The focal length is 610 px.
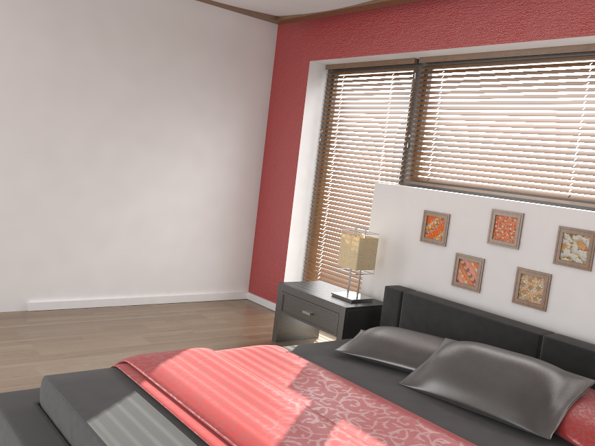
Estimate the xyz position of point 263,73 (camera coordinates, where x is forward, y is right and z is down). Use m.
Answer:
(5.29, -0.30, -1.29)

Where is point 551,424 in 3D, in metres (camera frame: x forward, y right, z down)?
(2.37, 0.99, 0.78)

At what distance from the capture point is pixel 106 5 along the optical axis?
4381 millimetres

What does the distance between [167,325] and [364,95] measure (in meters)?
2.27

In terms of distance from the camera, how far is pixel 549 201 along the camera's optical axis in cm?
349

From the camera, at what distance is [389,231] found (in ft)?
13.4

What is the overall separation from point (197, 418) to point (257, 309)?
302cm

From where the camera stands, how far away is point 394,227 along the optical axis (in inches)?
160

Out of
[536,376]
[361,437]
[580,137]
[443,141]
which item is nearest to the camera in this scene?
[361,437]

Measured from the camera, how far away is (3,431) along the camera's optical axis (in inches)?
89.6

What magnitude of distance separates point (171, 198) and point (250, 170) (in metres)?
0.79

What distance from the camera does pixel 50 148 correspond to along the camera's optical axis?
14.1 ft

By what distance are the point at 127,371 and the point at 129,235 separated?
2360 millimetres

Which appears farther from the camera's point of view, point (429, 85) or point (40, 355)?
point (429, 85)

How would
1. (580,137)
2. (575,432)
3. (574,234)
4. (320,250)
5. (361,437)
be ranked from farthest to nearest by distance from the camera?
(320,250)
(580,137)
(574,234)
(575,432)
(361,437)

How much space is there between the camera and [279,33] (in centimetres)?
529

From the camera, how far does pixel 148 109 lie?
4.69 meters

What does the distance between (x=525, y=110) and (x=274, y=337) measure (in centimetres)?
223

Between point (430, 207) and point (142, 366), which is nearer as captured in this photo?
point (142, 366)

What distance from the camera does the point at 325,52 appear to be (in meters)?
4.81

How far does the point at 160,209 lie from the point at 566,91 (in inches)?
120

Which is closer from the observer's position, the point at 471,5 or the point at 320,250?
the point at 471,5

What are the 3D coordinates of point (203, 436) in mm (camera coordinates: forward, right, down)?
(2026, -315, 712)
